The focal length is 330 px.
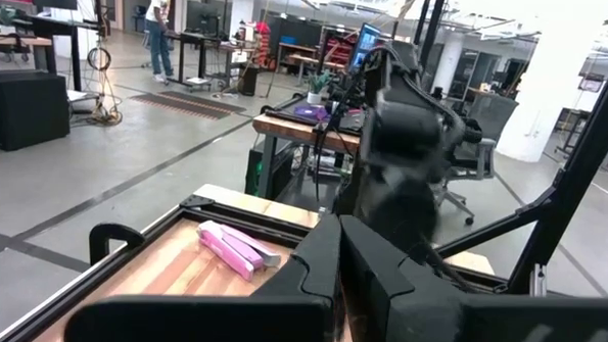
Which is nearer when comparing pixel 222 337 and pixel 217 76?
pixel 222 337

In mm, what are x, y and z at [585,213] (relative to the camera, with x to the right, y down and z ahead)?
(3213, 492, 3643)

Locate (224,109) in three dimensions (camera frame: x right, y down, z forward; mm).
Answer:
(-1248, -961, 5244)

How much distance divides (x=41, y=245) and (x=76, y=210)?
0.383m

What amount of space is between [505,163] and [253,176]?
4.190 meters

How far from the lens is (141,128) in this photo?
389.2 cm

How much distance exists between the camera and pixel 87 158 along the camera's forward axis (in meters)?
2.941

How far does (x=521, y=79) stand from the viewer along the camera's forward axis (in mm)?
4506

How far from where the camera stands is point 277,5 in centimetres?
527.0

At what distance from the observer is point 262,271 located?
0.644m

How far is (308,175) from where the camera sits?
2852 millimetres

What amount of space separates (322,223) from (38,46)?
4.382 metres

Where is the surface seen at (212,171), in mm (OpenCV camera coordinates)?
(-864, 1, 3143)

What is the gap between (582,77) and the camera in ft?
14.394

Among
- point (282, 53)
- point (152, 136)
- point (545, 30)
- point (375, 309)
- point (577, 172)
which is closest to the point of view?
point (375, 309)

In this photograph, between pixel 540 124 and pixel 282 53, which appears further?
pixel 282 53

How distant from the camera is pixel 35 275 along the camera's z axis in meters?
1.651

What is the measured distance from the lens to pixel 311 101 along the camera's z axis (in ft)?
7.574

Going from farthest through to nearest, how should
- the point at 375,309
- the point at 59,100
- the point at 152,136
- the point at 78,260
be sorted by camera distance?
the point at 152,136
the point at 59,100
the point at 78,260
the point at 375,309

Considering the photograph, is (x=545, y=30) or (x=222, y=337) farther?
(x=545, y=30)

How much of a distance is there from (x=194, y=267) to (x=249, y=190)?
1.709 metres

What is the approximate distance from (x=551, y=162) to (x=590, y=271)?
3147 millimetres

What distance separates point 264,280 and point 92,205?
2180 millimetres
